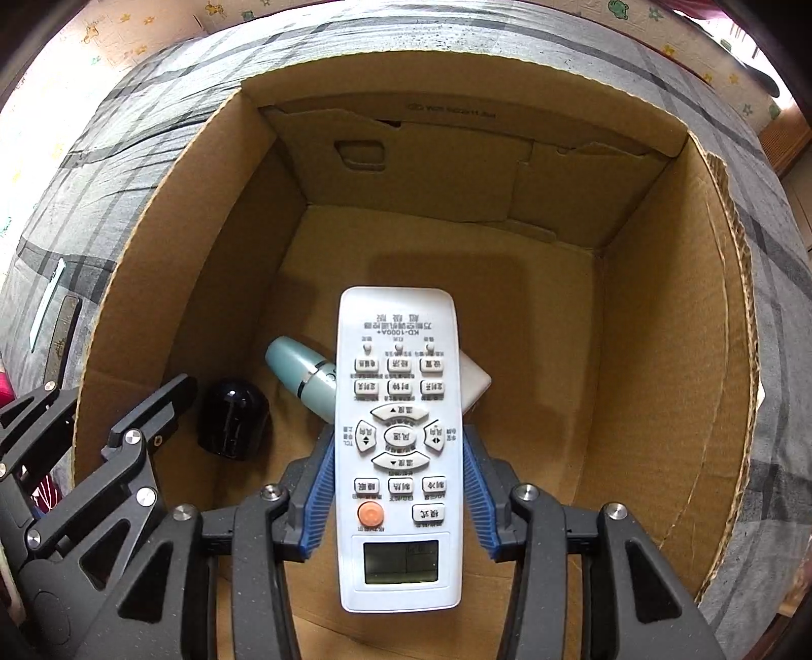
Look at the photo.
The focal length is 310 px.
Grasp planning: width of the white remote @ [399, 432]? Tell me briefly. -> The white remote @ [399, 432] has a width of 4.5 cm.
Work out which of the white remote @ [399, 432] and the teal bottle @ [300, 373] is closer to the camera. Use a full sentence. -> Between the teal bottle @ [300, 373] and the white remote @ [399, 432], the nearer to the camera turns out to be the white remote.
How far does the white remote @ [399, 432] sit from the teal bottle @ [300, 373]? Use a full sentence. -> From the teal bottle @ [300, 373] to the white remote @ [399, 432] it is 6.9 cm.
